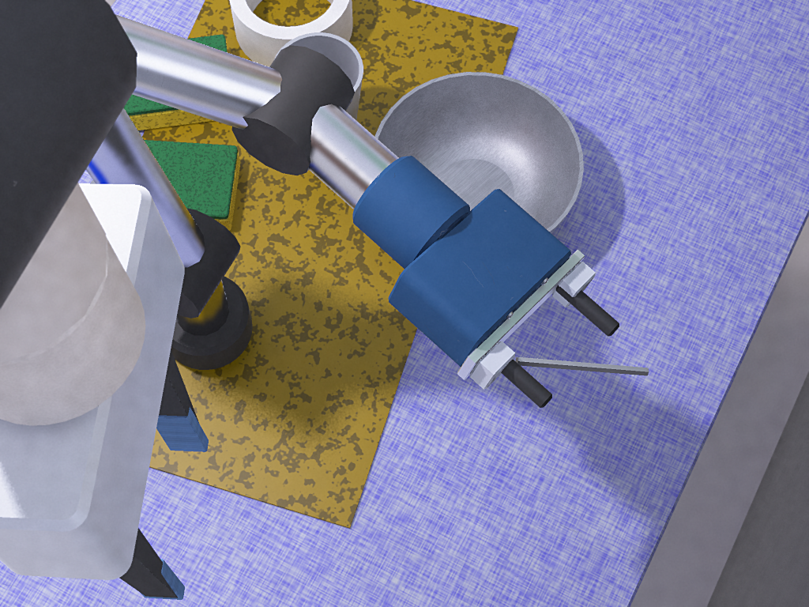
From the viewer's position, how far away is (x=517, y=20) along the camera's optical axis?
1.17 m

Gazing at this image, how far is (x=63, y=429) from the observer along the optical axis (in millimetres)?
448

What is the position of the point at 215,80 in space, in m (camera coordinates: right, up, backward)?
(-0.106, 0.126, -0.772)

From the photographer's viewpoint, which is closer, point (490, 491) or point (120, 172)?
point (120, 172)

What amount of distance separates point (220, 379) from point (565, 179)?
308 millimetres

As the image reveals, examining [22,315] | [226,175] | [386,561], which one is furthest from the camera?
[226,175]

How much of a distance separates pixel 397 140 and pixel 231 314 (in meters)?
0.20

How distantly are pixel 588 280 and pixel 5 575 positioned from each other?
0.47 meters

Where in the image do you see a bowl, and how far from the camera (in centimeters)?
(491, 141), 110.9 centimeters

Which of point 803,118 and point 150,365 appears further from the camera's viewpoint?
point 803,118

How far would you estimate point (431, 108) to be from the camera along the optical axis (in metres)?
1.09

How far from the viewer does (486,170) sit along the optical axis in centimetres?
110.2

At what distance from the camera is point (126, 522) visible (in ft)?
1.55

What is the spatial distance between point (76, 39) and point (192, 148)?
0.74m

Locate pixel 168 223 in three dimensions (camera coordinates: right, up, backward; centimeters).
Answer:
(-15.1, 5.1, -88.0)

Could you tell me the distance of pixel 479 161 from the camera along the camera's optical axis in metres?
1.11

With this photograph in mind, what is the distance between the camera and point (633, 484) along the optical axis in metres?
1.00

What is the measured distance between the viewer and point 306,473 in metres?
1.00
